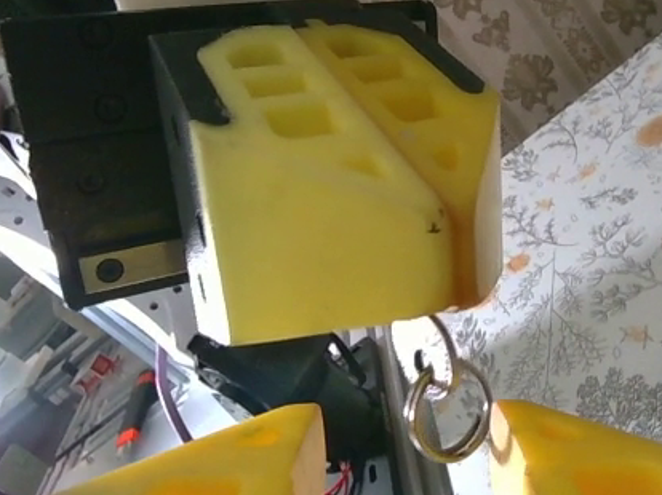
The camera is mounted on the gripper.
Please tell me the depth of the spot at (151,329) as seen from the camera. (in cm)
43.3 centimetres
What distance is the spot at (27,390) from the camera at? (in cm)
130.5 centimetres
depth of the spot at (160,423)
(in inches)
30.9 inches
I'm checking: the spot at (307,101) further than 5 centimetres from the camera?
Yes
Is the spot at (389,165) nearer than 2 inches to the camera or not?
No
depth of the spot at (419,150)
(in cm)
8.7 centimetres
